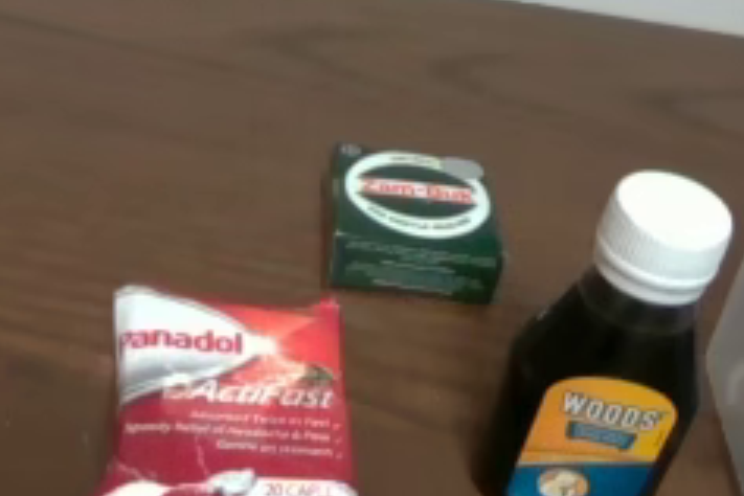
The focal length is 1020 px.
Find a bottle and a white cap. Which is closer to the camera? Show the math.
Bottle: at (594, 406), depth: about 26.6 cm
White cap: at (667, 227), depth: about 23.9 cm
Compare the depths: 23.9 < 26.6
Closer to the camera: white cap
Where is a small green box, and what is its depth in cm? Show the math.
Location: (415, 240)
Edges: (329, 214), (498, 234)
Apparent size = sqrt((498 - 329)^2 + (234 - 214)^2) = 170 px
Actual size: about 6.2 cm
Depth = focal length * actual size / apparent size = 1020 * 6.2 / 170 = 37.2 cm
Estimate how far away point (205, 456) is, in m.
0.255
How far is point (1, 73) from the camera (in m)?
0.469
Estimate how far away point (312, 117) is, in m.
0.474
